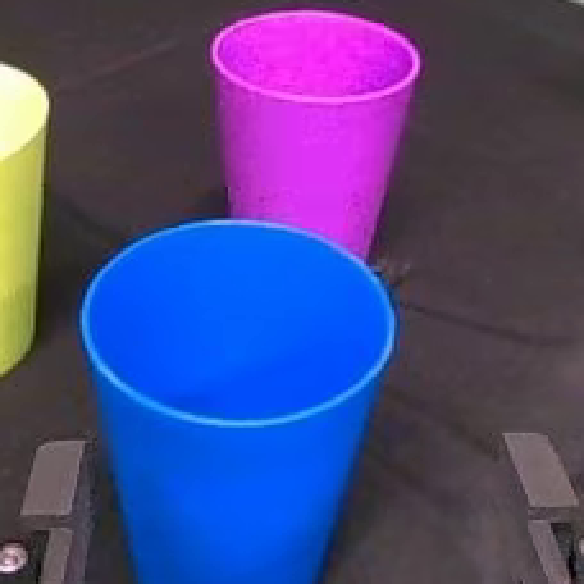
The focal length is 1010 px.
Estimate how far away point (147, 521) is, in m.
0.207
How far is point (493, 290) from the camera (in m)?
0.342
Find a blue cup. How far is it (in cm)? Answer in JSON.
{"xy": [239, 339], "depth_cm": 24.2}
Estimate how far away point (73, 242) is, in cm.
36.0
